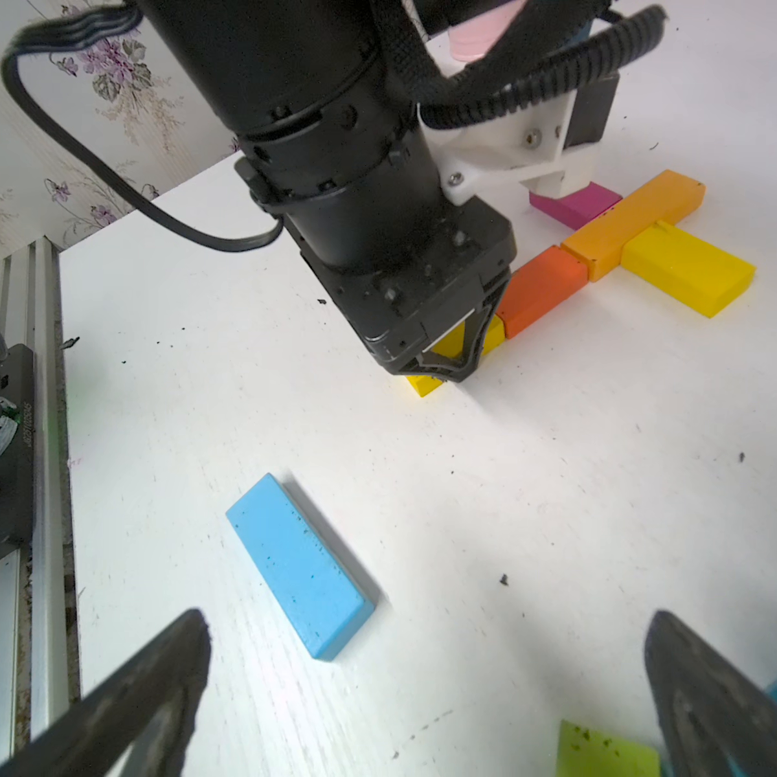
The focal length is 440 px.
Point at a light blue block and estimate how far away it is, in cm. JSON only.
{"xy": [325, 605], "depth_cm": 18.4}
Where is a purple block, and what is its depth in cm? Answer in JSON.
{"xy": [575, 208], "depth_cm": 29.0}
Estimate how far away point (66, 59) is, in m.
0.445
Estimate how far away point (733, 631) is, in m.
0.157
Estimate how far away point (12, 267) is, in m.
0.484
